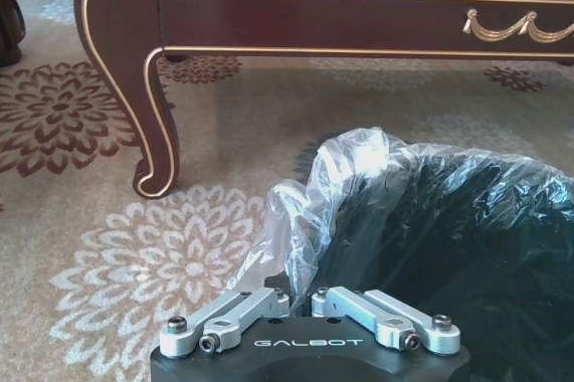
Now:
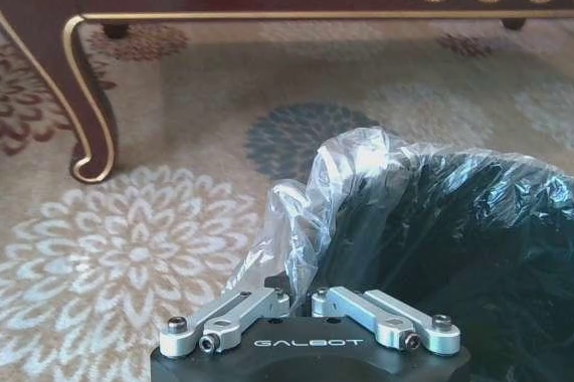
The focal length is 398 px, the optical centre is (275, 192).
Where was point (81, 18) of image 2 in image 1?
[161, 49]
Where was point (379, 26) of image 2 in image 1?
[427, 57]
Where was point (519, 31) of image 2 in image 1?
[572, 67]
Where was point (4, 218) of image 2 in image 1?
[73, 226]
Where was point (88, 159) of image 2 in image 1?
[151, 175]
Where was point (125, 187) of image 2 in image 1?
[181, 203]
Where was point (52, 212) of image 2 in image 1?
[116, 223]
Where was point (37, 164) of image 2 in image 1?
[103, 177]
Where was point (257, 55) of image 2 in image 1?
[307, 82]
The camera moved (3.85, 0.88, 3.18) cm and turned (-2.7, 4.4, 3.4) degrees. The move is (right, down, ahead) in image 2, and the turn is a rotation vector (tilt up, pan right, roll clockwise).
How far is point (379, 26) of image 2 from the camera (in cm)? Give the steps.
Match in image 1: (427, 57)
Lens distortion: small
With the camera's turn undone = (427, 57) rotated by (2.7, -4.4, -3.4) degrees = (387, 32)
Parallax in x = 387 - 379 = 8 px, too small to triangulate
Estimated depth: about 150.3 cm
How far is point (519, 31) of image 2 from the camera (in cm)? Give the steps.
Match in image 1: (572, 67)
Lens distortion: small
With the camera's turn undone = (572, 67) rotated by (2.7, -4.4, -3.4) degrees = (523, 37)
Parallax in y = 37 - 31 = 6 px, too small to triangulate
Estimated depth: about 159.4 cm
